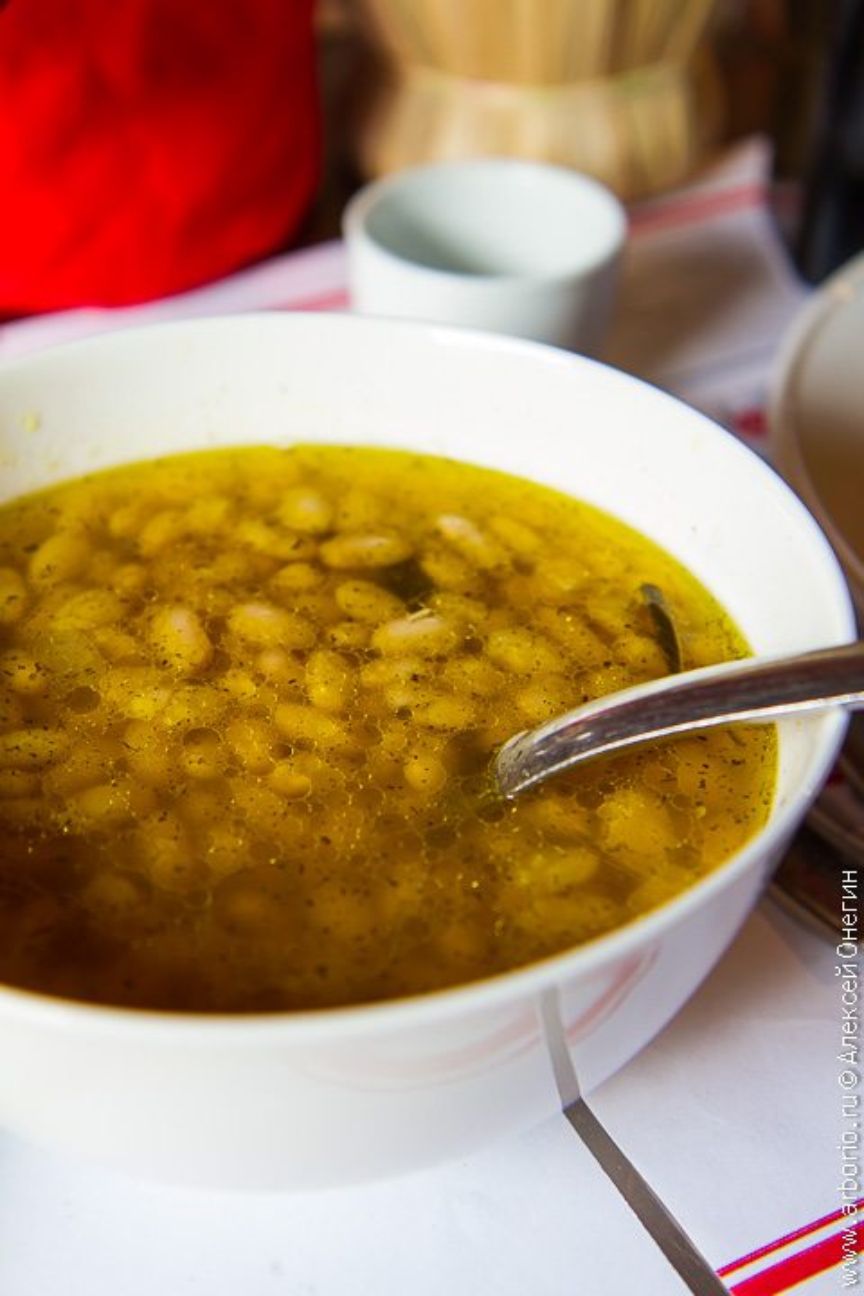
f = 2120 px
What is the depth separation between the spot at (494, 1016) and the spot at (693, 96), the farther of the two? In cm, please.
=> Approx. 27.9 centimetres
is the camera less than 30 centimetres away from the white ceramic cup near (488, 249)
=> No
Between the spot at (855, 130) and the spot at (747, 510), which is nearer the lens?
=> The spot at (747, 510)
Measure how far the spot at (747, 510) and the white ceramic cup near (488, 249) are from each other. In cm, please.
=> Approx. 17.3 centimetres
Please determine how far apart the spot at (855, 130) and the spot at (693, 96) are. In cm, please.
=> Approx. 8.6 centimetres
